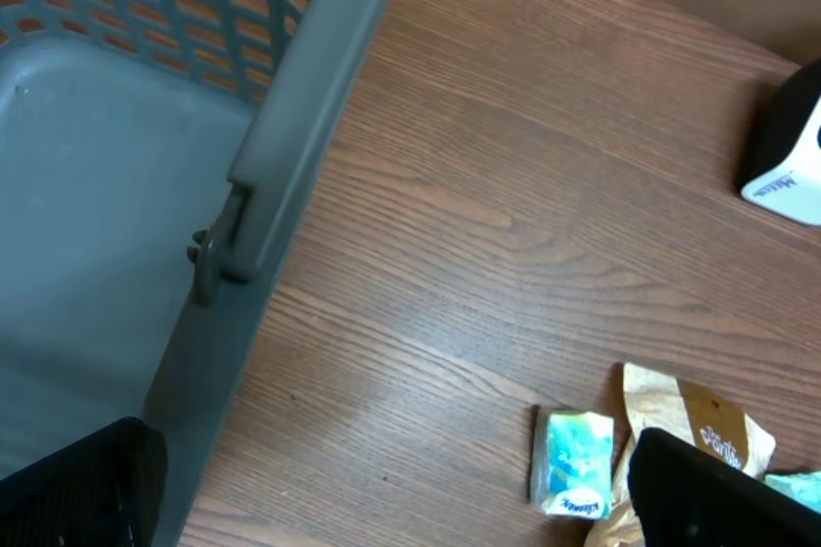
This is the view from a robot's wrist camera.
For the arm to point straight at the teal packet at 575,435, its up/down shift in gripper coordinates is 18.7 cm down.
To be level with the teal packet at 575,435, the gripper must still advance 19.7 cm.
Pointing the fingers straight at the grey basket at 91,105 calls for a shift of 21.4 cm left and 2.7 cm up.
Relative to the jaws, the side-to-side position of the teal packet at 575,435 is 13.2 cm right.
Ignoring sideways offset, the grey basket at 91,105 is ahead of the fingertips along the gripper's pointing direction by 29.5 cm.
